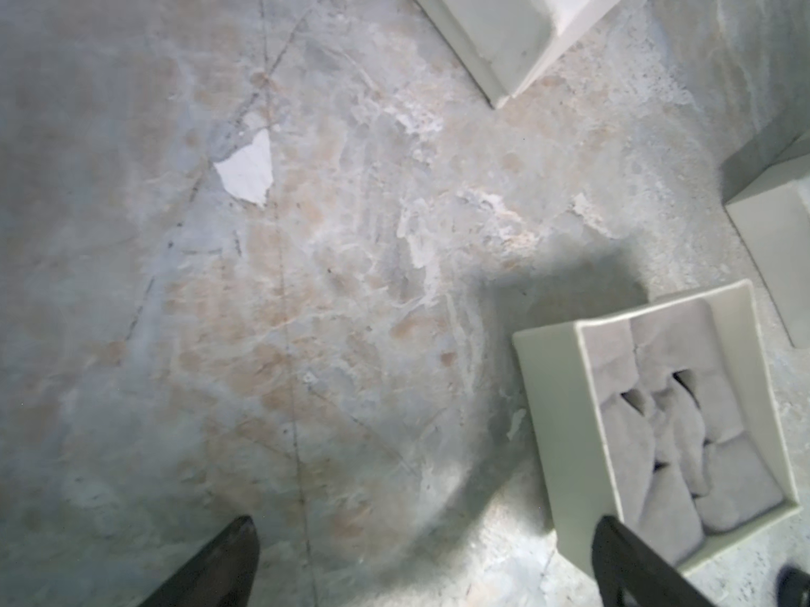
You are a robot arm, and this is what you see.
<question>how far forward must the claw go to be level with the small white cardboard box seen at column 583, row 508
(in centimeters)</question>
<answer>Approx. 1.0 cm</answer>
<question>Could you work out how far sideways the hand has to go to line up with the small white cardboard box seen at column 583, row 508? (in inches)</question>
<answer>Right 1.8 in</answer>
